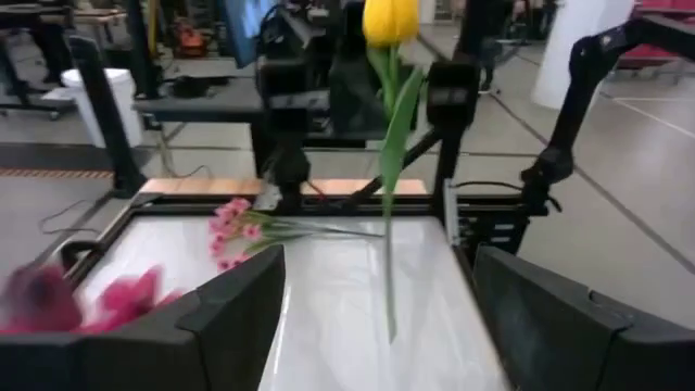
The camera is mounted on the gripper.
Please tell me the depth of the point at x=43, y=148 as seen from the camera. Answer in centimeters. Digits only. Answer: 297.3
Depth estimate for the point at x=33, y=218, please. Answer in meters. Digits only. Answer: 2.182
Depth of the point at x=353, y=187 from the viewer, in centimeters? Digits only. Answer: 94.0
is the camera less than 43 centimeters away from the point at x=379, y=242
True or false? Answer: False.
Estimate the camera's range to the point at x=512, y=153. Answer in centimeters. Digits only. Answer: 337.9
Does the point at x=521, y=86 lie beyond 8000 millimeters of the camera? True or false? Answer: False.
